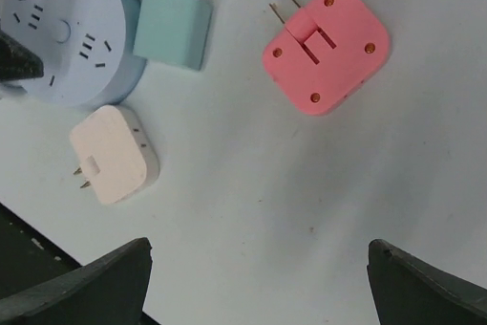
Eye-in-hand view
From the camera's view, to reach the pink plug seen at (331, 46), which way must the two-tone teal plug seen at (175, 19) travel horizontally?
right

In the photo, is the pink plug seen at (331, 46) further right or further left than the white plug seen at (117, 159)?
right

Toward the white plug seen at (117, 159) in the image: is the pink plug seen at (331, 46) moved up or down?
down

